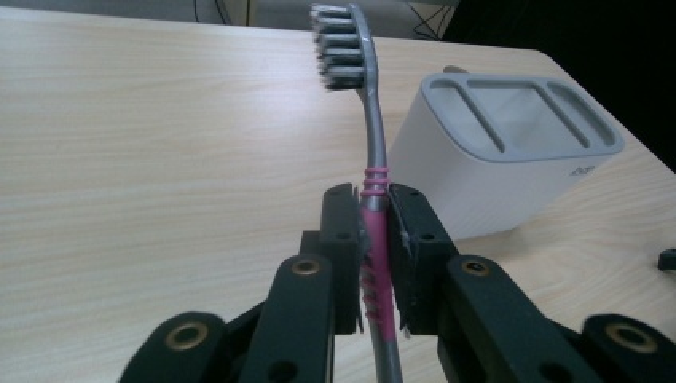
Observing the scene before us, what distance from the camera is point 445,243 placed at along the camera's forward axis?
0.077 meters

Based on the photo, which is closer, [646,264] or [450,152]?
[450,152]

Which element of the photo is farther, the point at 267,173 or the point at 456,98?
the point at 267,173

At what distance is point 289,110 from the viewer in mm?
335

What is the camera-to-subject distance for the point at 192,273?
0.220 metres

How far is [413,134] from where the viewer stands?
0.722 ft

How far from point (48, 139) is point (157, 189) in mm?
87

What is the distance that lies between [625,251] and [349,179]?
0.957ft

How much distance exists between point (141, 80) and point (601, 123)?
375 mm

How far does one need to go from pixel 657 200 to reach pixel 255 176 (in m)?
0.474

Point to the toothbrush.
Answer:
[367, 120]

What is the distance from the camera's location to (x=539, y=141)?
0.872 feet

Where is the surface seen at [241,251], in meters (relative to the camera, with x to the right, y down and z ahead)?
(-0.066, 0.041, 0.238)

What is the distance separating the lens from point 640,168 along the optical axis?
0.451 metres

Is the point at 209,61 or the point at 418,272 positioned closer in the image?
the point at 418,272

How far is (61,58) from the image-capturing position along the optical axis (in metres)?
0.297

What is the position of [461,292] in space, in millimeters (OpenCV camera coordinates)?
(23, 19, 66)

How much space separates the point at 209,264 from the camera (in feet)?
0.745
